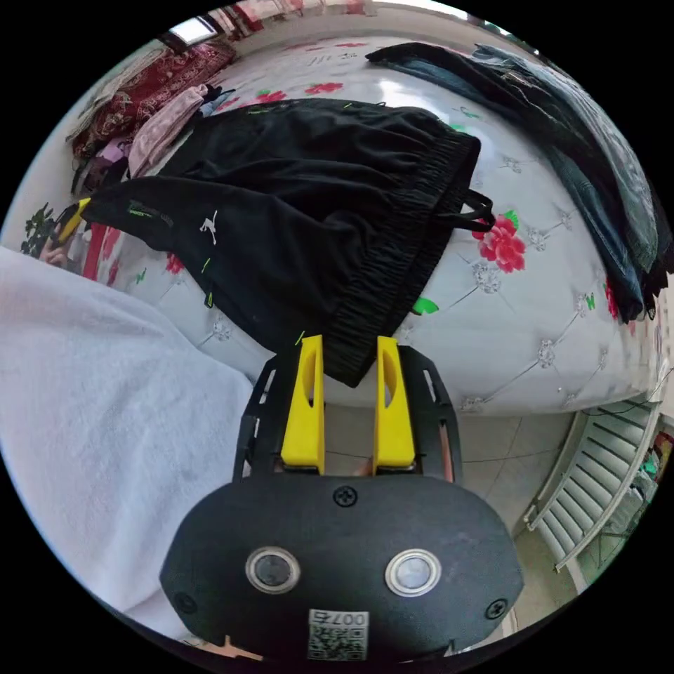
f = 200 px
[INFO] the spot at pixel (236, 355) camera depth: 21.3 centimeters
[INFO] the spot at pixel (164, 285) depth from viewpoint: 23.6 centimeters
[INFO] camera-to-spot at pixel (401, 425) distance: 6.8 centimeters
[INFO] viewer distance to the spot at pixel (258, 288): 20.0 centimeters
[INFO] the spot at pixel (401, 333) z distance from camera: 18.3 centimeters
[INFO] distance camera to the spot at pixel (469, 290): 17.0 centimeters
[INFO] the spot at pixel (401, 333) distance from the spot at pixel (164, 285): 35.3 centimeters
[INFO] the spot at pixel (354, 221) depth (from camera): 18.5 centimeters
